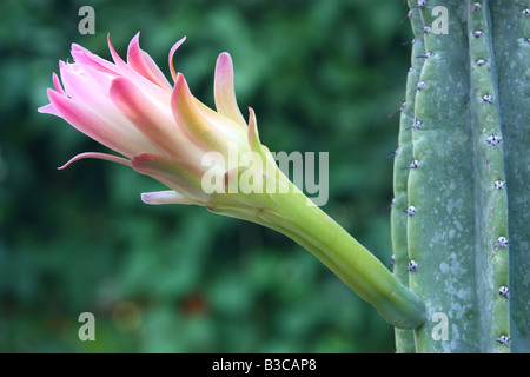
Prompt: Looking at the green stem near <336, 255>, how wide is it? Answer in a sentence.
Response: The width of the green stem near <336, 255> is 1.3 cm.

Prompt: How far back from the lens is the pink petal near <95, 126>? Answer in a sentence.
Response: Judging by eye, the pink petal near <95, 126> is 33.2 cm from the camera.

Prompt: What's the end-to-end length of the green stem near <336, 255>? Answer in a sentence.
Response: The actual length of the green stem near <336, 255> is close to 7.1 cm.

